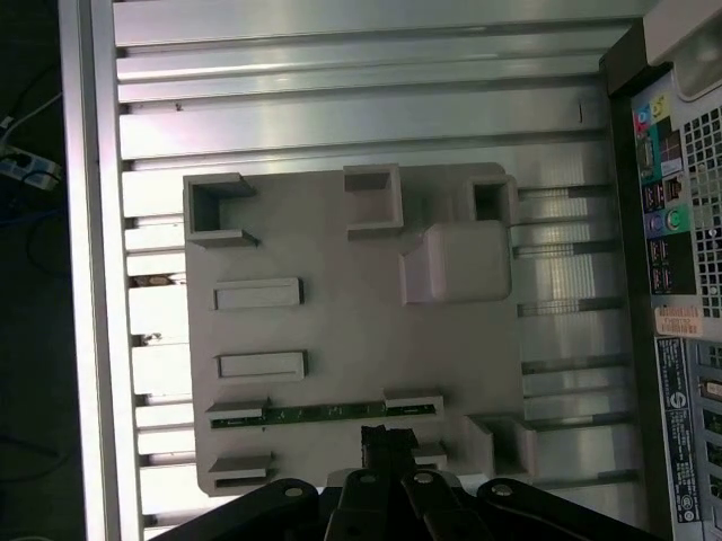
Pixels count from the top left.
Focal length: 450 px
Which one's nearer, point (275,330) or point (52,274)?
point (275,330)

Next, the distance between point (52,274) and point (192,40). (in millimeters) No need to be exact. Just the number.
1040

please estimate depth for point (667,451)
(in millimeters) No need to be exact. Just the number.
286

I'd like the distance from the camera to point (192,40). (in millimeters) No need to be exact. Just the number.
308

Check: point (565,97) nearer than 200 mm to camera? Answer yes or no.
No.

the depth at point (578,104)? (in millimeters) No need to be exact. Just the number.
311

